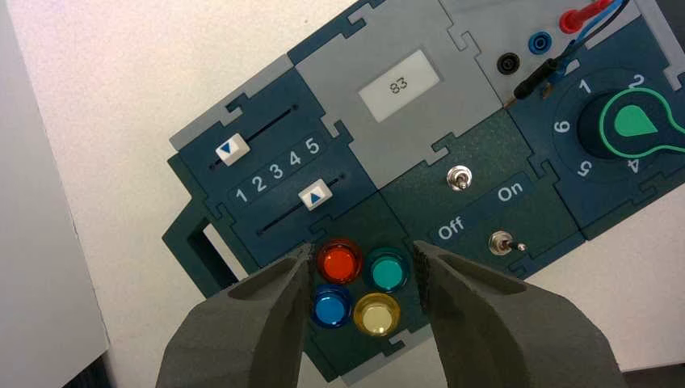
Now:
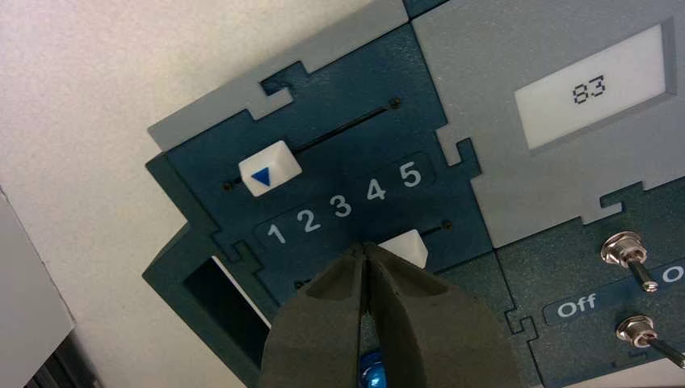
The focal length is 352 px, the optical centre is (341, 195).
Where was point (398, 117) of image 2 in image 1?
[299, 114]
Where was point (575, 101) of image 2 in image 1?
[393, 92]
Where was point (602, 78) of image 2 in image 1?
[403, 78]
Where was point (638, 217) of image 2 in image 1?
[461, 155]
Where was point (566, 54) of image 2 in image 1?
[378, 69]
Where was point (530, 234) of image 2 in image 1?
[397, 176]
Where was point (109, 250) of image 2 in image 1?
[141, 272]
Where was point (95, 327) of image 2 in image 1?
[124, 348]
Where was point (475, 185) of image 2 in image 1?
[351, 147]
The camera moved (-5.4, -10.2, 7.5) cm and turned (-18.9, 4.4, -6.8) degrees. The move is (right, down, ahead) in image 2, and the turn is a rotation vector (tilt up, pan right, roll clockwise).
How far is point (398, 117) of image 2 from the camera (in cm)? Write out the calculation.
Same point in image 1: (299, 114)
Lens distortion: small
With the camera's turn undone = (299, 114) rotated by (18.9, -4.4, 6.8) degrees = (282, -33)
Disparity in y = -33 - 117 = -150 px
Pixels from centre = -33 - 195 = -228 px
Depth = (focal length * move down - pixels from centre * move ahead) / disparity = (352 * (-10.2) - (-228) * 7.5) / (-150) = (-3590.4 - (-1710)) / (-150) = -1880.4 / (-150) = 12.5 cm
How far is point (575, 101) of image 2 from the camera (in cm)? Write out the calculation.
Same point in image 1: (393, 92)
Lens distortion: small
With the camera's turn undone = (393, 92) rotated by (18.9, -4.4, 6.8) degrees = (393, -44)
Disparity in x = 393 - 575 = -182 px
Pixels from centre = 393 - 341 = 52 px
Depth = (focal length * move right - pixels from centre * move ahead) / disparity = (352 * (-5.4) - 52 * 7.5) / (-182) = (-1900.8 - 390) / (-182) = -2290.8 / (-182) = 12.6 cm
